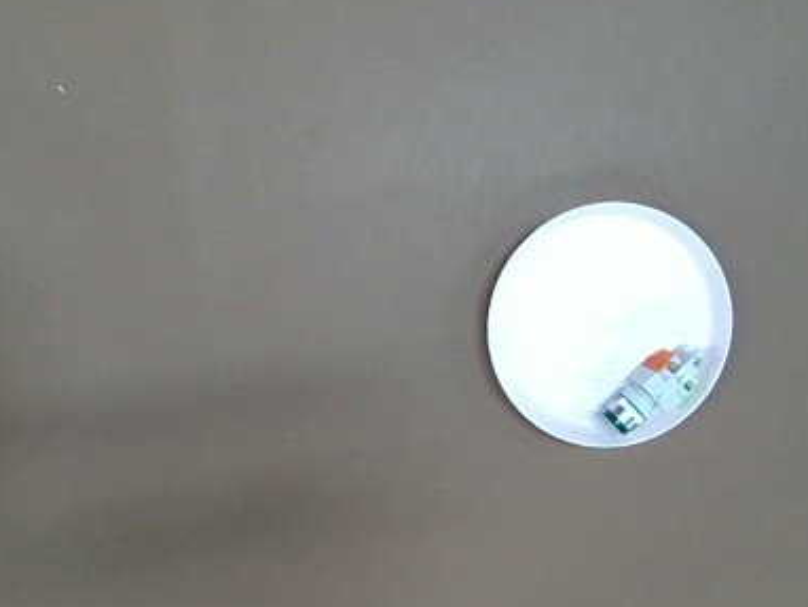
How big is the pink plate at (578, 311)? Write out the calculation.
Real size ≈ 18.8 cm
Edge pixels: (492, 364), (729, 285)
Size in pixels = √((729 − 492)² + (364 − 285)²) = 250 px
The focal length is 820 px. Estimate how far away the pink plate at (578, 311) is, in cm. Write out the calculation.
Depth = focal length × real size ÷ size in pixels = 820 × 18.8 ÷ 250 = 61.7 cm
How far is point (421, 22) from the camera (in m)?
0.60
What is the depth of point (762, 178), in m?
0.62
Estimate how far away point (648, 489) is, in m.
0.65
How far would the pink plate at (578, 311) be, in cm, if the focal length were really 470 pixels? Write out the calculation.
Depth = focal length × real size ÷ size in pixels = 470 × 18.8 ÷ 250 = 35.3 cm
